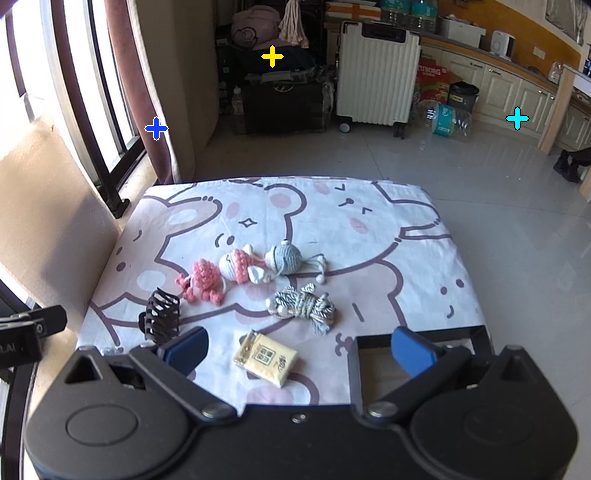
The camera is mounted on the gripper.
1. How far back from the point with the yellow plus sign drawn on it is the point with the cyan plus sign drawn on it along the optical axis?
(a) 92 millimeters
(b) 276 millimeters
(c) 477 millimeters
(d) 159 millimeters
(c) 477 millimeters
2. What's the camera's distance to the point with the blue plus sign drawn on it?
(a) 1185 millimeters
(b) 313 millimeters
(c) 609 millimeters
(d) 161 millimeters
(c) 609 millimeters
